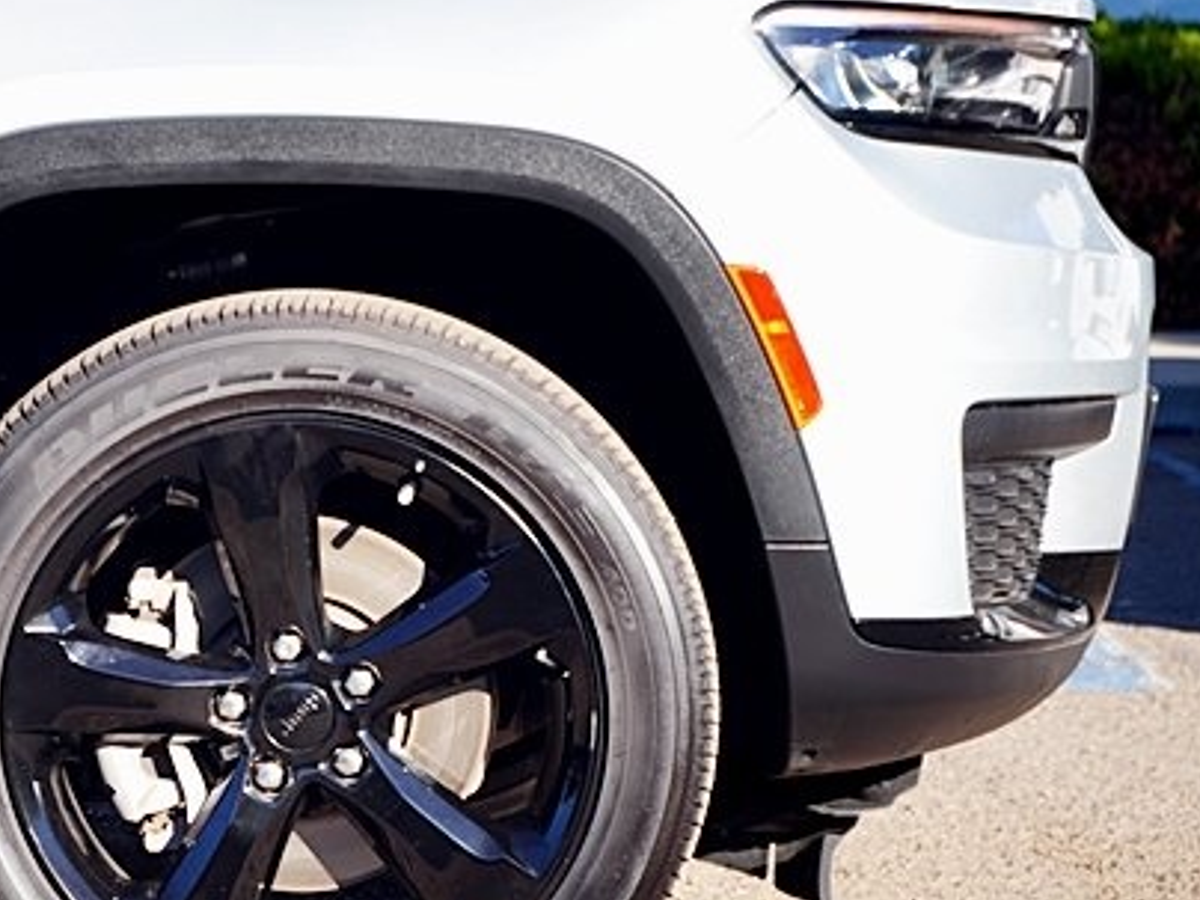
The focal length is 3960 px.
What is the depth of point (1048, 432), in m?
3.579
